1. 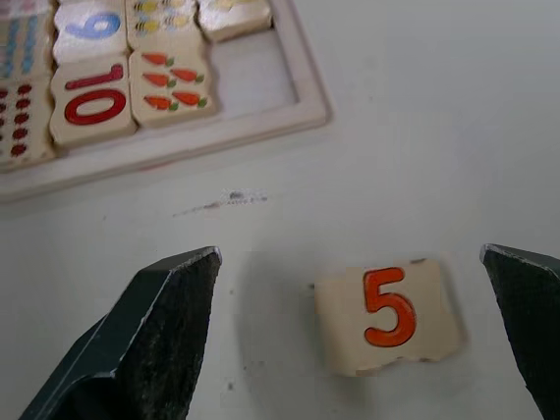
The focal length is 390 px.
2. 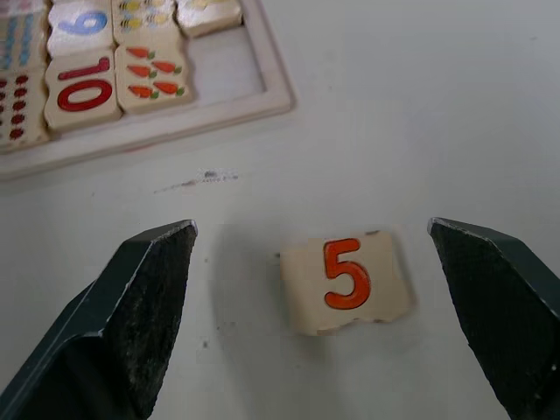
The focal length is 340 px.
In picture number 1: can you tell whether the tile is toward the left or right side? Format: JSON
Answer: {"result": "left"}
